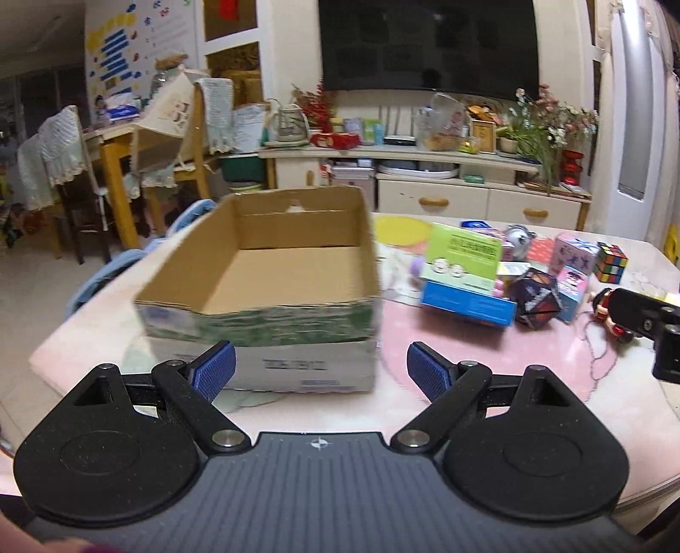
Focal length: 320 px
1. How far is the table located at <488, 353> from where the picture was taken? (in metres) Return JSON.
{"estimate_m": 0.28}
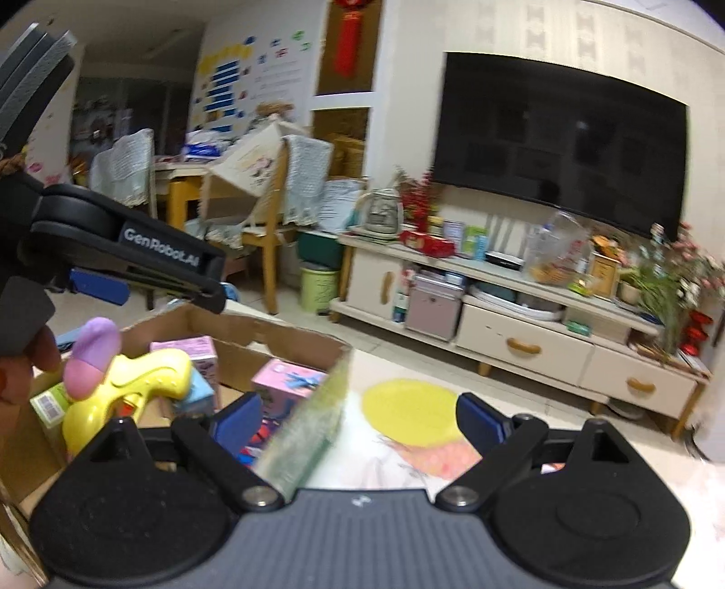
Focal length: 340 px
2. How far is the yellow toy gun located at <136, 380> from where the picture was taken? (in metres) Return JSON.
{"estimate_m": 0.18}
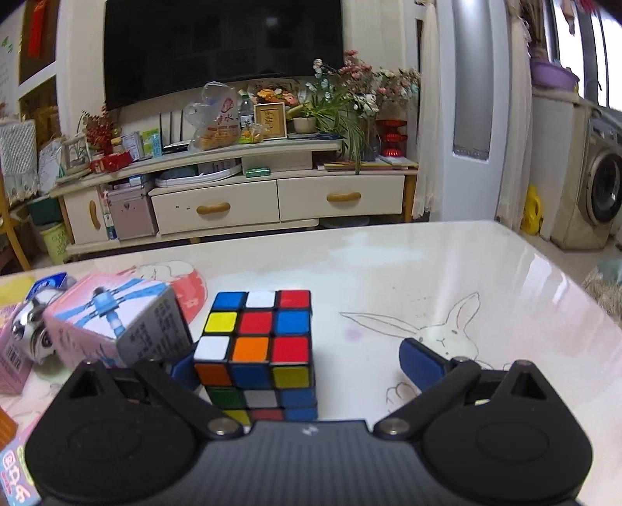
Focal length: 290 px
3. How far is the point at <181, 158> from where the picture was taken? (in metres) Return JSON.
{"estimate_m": 0.92}
